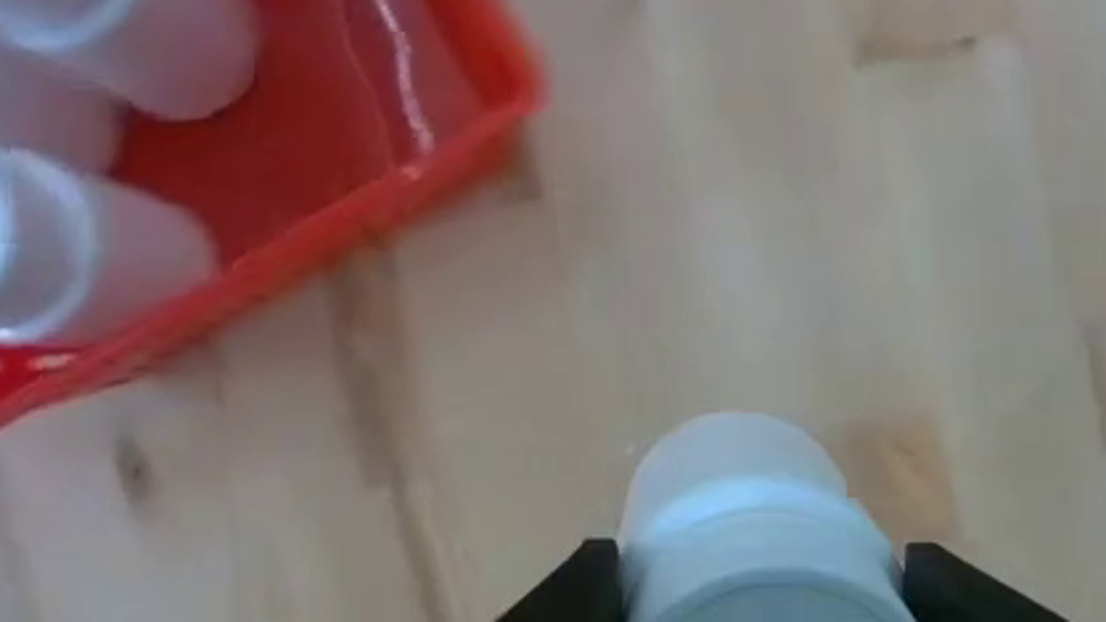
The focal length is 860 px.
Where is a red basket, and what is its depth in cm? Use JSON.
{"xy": [374, 120], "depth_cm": 23.1}
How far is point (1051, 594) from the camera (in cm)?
23.9
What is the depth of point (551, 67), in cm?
23.1
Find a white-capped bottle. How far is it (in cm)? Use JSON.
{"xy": [3, 250], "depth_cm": 16.0}
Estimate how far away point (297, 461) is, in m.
0.236
